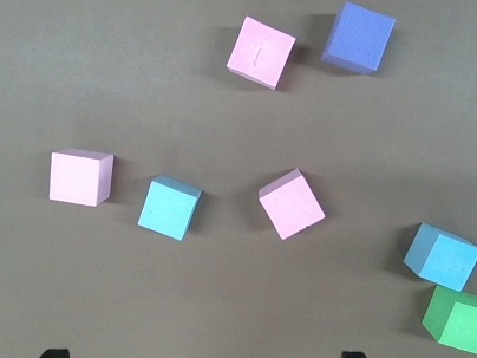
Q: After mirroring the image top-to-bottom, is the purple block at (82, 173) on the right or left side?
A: left
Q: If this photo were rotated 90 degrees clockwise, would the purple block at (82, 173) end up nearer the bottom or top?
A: top
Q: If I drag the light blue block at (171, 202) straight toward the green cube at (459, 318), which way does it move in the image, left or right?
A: right
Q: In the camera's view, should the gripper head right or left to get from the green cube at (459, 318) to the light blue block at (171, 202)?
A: left
